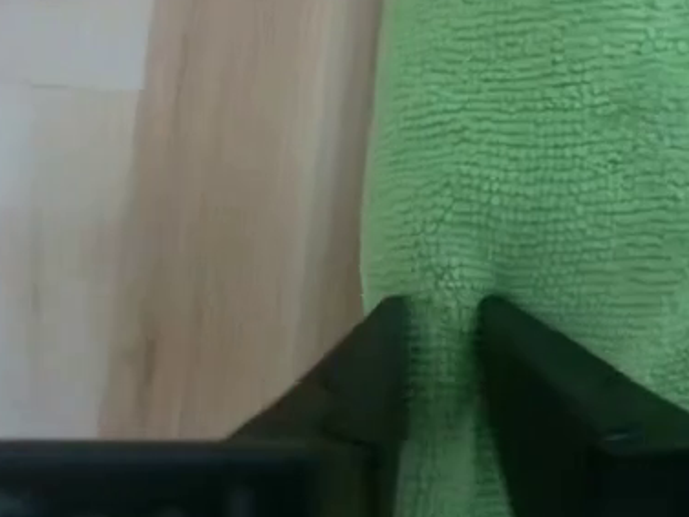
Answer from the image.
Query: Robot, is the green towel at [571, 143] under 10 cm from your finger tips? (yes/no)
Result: yes
